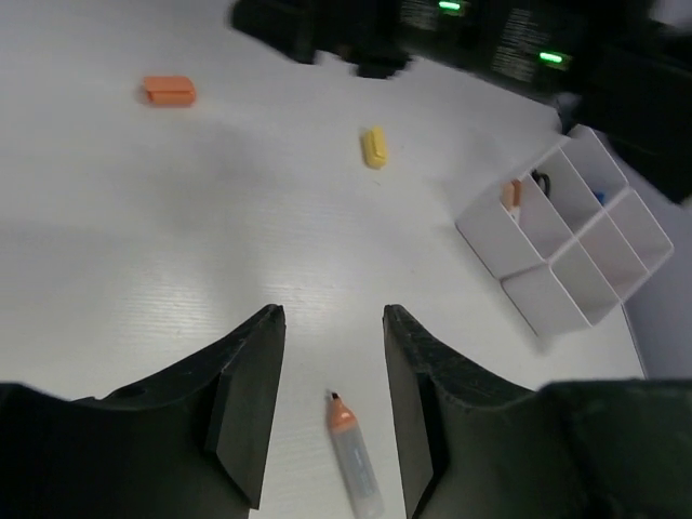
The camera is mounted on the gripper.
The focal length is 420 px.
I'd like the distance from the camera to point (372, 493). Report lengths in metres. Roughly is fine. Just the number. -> 0.34
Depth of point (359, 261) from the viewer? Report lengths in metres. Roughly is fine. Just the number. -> 0.42
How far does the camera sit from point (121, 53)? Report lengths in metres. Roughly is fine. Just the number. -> 0.36
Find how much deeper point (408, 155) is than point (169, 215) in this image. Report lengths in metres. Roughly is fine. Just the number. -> 0.18
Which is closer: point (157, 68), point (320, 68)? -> point (157, 68)
